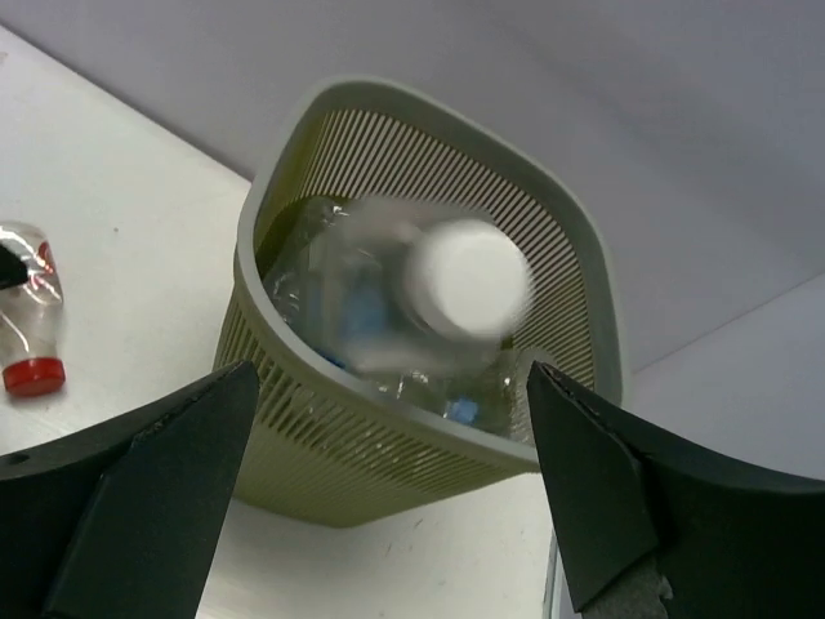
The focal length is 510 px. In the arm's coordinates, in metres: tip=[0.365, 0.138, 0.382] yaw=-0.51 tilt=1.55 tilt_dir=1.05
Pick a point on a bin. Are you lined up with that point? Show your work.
Bin: at (387, 445)
Spot straight below the gripper: (205, 579)
Offset right in the picture ≈ 0.053 m
Offset up in the picture ≈ 0.036 m
Picture right, in the arm's axes = (cos(yaw), sin(yaw)) = (cos(-0.51), sin(-0.51)) = (0.873, -0.488)
Picture up, in the arm's axes = (-sin(yaw), cos(yaw)) = (0.488, 0.873)
Move = offset right · picture right + offset up · picture up = 0.053 · (0.873, -0.488) + 0.036 · (0.488, 0.873) = (0.064, 0.006) m
Target = tip + move = (0.365, 0.138) + (0.064, 0.006) = (0.429, 0.144) m
Length of the move = √(0.064² + 0.006²) = 0.064 m
Lined up (within 0.02 m)? 0.064 ≥ 0.02, so no
